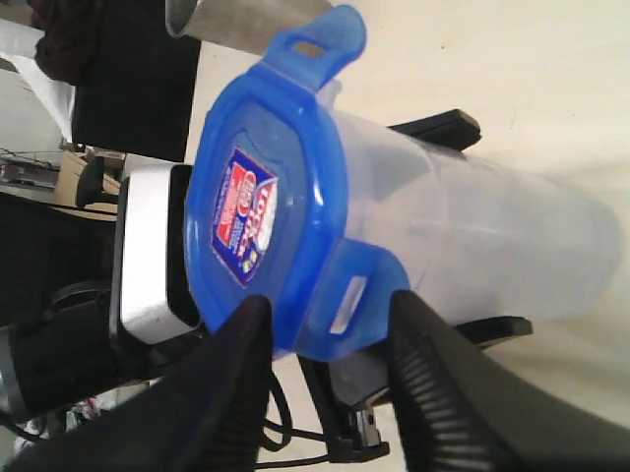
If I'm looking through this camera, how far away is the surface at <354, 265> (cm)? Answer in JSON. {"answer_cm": 11.5}
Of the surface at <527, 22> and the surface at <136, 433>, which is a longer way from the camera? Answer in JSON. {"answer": "surface at <527, 22>"}
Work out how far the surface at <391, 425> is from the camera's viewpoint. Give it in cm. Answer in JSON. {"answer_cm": 30.2}
